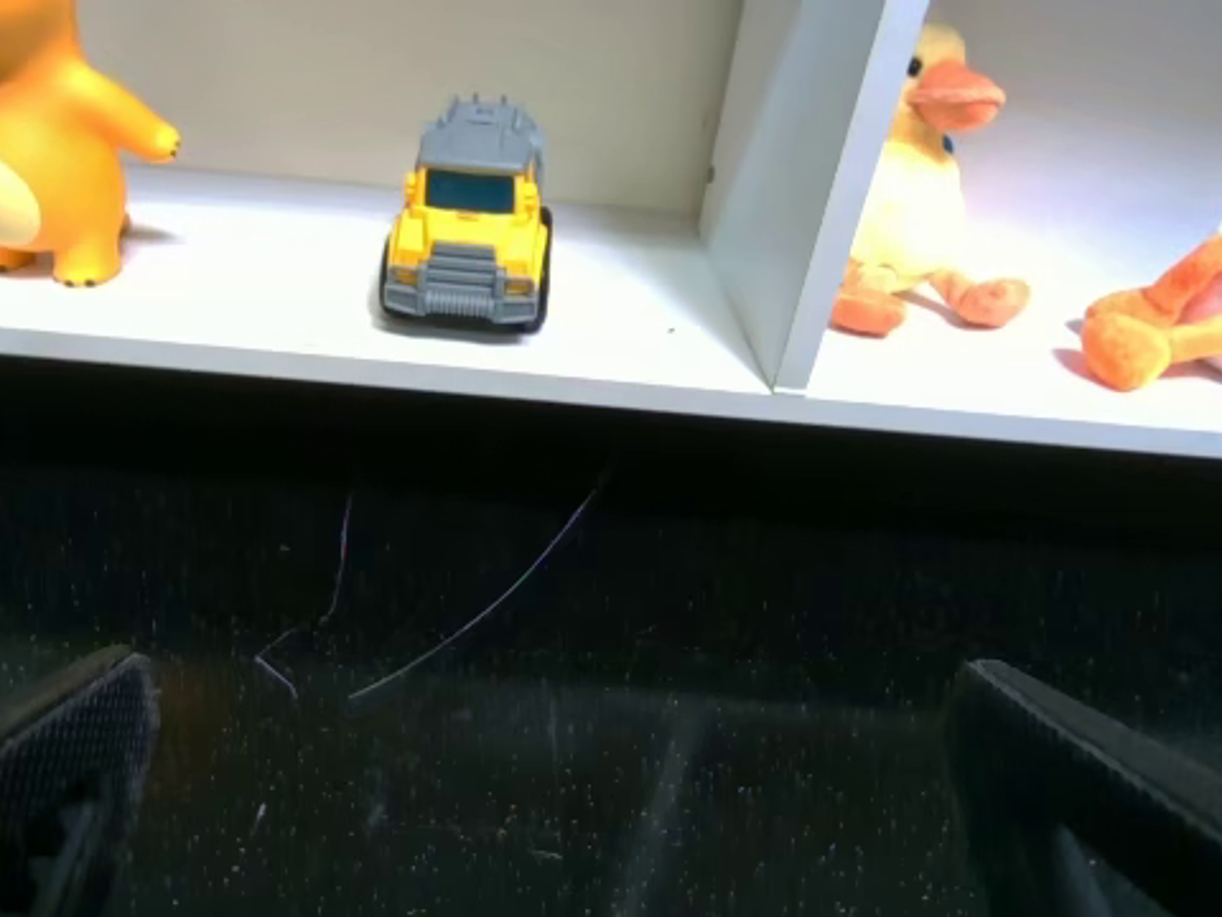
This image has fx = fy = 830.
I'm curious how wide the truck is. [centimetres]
5.3 cm

